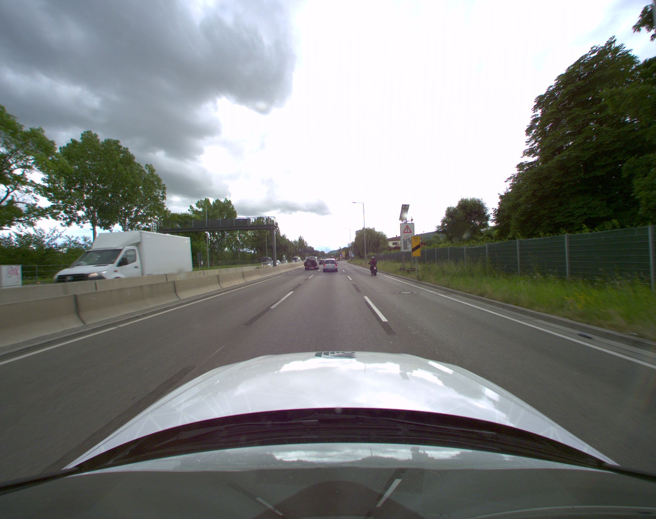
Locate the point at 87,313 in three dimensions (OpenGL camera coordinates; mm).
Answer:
(-5842, -1288, -6108)

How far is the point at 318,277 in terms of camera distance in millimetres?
21008

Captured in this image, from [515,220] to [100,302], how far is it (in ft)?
68.9

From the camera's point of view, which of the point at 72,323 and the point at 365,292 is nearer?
the point at 72,323

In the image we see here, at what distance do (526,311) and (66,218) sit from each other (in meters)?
43.8

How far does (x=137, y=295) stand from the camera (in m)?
7.67

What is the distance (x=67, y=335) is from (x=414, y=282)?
14.7 metres

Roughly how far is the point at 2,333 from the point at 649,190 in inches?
744

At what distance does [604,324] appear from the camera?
15.7 ft

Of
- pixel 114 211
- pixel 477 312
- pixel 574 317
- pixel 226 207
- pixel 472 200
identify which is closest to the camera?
pixel 574 317

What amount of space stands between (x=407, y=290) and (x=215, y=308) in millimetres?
8297

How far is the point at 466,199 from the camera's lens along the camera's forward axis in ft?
101

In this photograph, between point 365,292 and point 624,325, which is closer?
point 624,325

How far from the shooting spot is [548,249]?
10222mm

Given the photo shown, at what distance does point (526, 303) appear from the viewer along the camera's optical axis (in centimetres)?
681

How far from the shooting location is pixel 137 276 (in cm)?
1200

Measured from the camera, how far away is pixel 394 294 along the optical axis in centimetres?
1039

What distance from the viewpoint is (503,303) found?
736 cm

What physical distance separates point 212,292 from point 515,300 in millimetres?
11714

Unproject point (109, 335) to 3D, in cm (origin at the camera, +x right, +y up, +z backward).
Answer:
(-458, -157, -526)

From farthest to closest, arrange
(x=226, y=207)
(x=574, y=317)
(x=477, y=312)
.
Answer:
(x=226, y=207) > (x=477, y=312) > (x=574, y=317)

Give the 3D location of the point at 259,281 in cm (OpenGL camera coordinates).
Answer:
(-481, -156, -1754)

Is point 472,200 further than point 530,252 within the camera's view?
Yes
